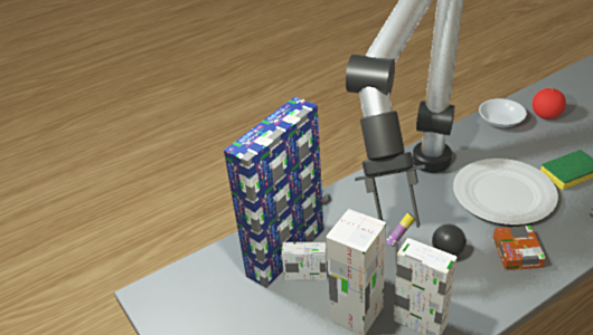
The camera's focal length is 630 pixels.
Find the distance between the box at (518, 248) and the camera.
(A) 2.21 metres
(B) 1.20 metres
B
State how much farther from the camera the surface at (546, 312) is than the bowl at (501, 113).
(A) 0.20 metres
(B) 0.28 metres
B
distance camera the surface at (289, 174)
(A) 1.78 metres
(B) 0.45 metres
(C) 0.72 metres
(D) 1.13 metres
D
